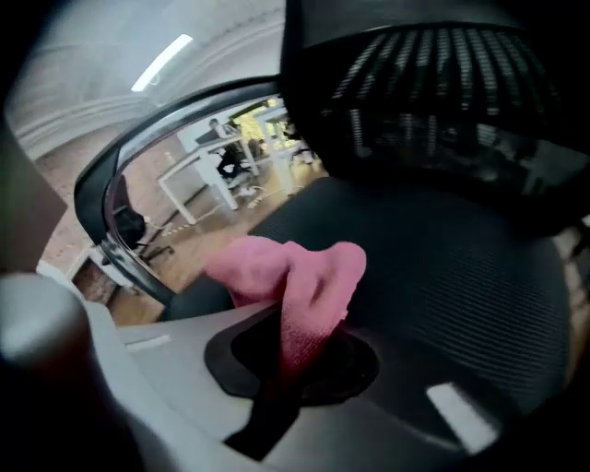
Give me the range from the camera to the surface at x=201, y=198. Report lengths in centimetres. Format: JSON
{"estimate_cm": 245.5}

Find a pink cloth. Give the pixel, then the depth in centimetres. Format: JSON
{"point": [295, 277], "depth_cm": 9.2}

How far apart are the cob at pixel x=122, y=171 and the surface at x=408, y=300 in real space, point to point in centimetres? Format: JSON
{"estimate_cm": null}

